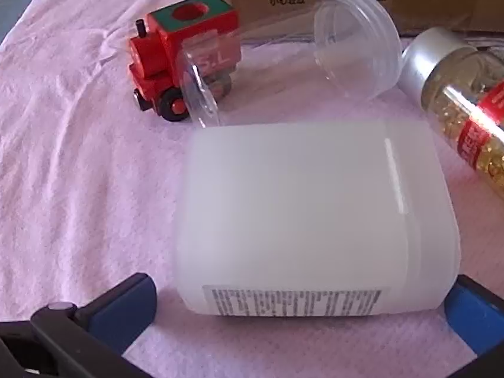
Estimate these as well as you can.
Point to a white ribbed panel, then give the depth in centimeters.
I don't see the white ribbed panel anywhere in the frame.
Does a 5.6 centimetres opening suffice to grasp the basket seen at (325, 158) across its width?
No basket in view, so I can't say.
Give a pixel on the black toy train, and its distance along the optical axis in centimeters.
I can't find the black toy train in this picture.
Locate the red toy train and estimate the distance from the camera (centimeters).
(182, 52), 16.9 centimetres
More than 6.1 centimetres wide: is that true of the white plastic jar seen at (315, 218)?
yes
